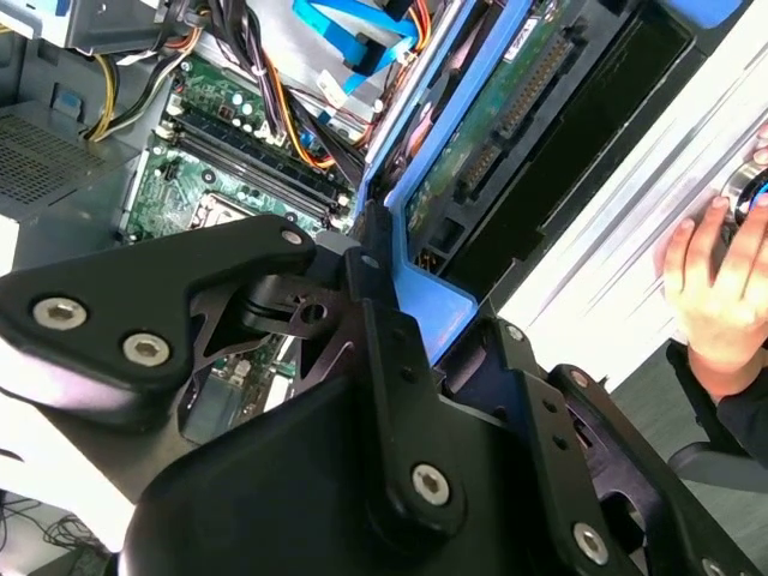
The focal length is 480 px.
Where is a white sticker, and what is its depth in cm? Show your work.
Position in the image: (329, 87)
Endpoints: (320, 75), (342, 105)
Size in the image = √((342 - 320)² + (105 - 75)²) = 37 px
Physical size ≈ 2.4 cm
Distance = focal length · physical size / size in the image = 480 · 2.4 / 37 = 31.1 cm
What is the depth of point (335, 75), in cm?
36.1
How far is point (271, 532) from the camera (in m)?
0.057
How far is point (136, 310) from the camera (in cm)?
7.2
